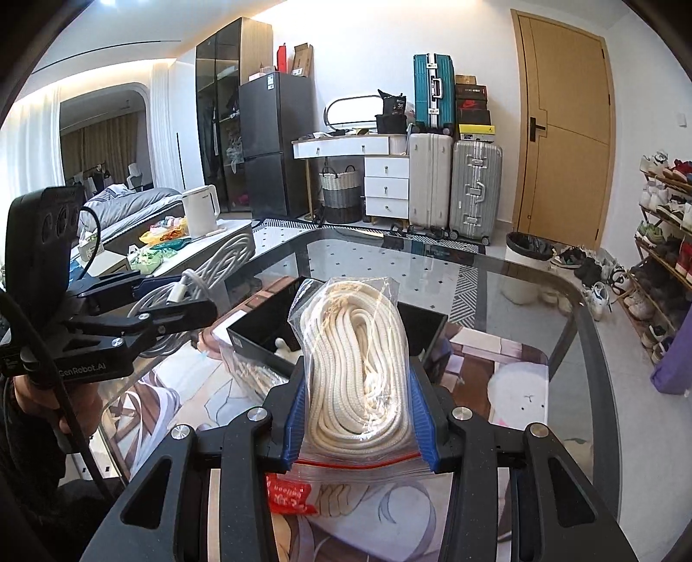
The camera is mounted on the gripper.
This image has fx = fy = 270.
(1) For the point at <218, 343> and the point at <229, 445>, how much farther from the camera is the first? (in centimetres) Return JSON.
Solution: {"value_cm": 25.8}
(2) Depth reading at the point at <522, 248>? (in centimetres) Return JSON.
Solution: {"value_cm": 98.1}
(3) The point at <218, 343> from the point at <437, 316>, distance? (in centimetres) Return JSON.
Solution: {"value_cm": 27.6}
